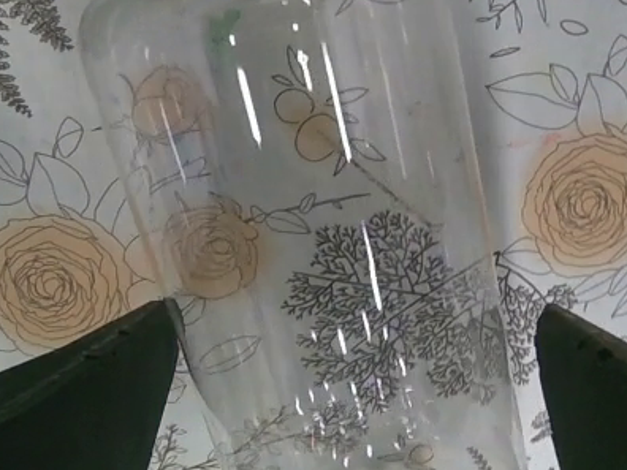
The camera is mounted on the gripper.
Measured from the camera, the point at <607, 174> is 16.4 cm away.
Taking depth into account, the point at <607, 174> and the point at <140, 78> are 12.5 cm apart.
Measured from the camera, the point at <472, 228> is 16.7 cm away.
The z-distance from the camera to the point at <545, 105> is 15.8 cm.
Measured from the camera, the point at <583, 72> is 15.6 cm away.
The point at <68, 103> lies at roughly 15.5 cm from the camera.
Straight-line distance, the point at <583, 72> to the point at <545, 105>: 1.3 cm.
